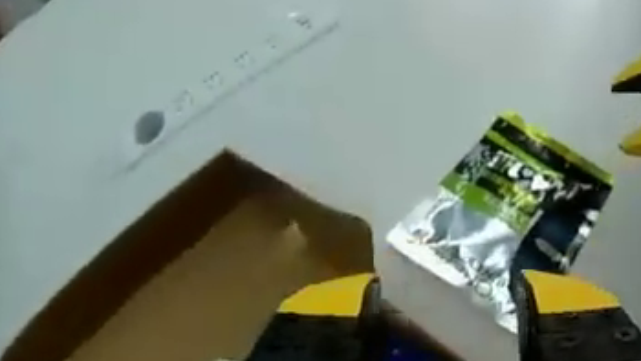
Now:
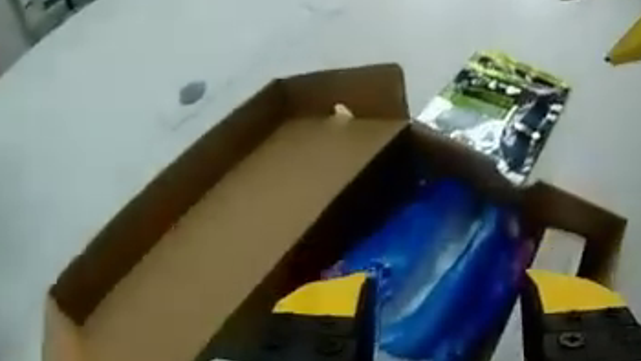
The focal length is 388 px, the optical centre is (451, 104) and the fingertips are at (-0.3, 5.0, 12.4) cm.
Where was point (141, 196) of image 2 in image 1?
[89, 269]
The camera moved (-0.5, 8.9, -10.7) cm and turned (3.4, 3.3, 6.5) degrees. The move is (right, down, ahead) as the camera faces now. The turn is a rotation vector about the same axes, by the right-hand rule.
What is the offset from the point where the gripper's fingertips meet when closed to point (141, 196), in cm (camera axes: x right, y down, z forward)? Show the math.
Same point in image 1: (89, 269)
Lens distortion: too large to triangulate
Depth by eye ≈ 22.3 cm
Right of the camera ≈ -24.0 cm
Down from the camera ≈ 7.2 cm
Offset = (right, down, depth) − fingertips = (-24.0, 7.2, 22.3) − (-0.3, 5.0, 12.4) = (-23.7, 2.2, 9.9) cm
Between the fingers? no
